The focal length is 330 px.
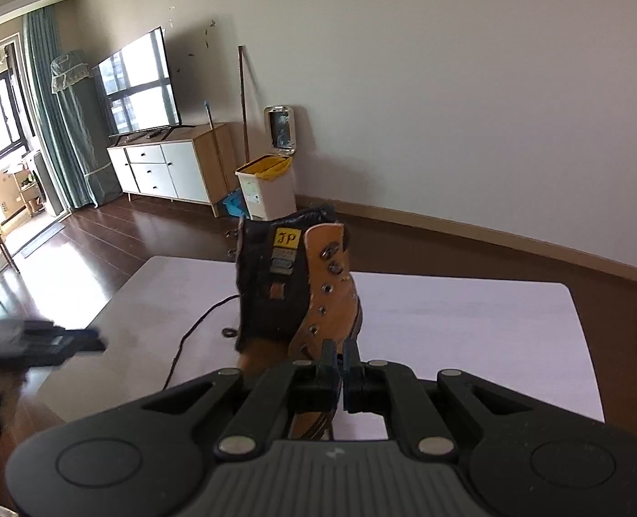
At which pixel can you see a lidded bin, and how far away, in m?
(267,189), 1.744 m

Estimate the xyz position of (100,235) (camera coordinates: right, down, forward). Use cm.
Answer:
(-182.4, -20.2, 238.9)

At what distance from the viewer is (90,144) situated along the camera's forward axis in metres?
2.62

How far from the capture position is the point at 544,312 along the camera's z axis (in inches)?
14.62

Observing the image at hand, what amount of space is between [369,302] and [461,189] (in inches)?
48.98

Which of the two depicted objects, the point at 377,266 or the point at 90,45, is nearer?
the point at 377,266

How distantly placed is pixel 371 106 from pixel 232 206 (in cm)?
107.5

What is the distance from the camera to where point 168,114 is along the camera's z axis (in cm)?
207.5

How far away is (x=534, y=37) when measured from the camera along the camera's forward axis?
0.89m

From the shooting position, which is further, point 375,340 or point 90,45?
point 90,45

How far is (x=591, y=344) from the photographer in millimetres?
929

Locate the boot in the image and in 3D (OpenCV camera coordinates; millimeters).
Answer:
(331,289), at (12, 28, 306)

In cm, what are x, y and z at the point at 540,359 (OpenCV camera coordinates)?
(25.6, 11.7, 31.9)

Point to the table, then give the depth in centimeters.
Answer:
[472, 325], 38.6 centimeters

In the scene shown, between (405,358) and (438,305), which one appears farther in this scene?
(438,305)

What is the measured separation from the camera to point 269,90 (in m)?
1.71

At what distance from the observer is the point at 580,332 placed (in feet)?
1.08

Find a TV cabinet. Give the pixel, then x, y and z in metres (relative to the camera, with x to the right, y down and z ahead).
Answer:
(168, 166), at (-1.034, -0.629, 2.098)

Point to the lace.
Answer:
[179,350]

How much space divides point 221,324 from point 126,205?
2.94 m

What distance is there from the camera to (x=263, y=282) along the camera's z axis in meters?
0.32

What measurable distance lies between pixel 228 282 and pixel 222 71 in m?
1.79
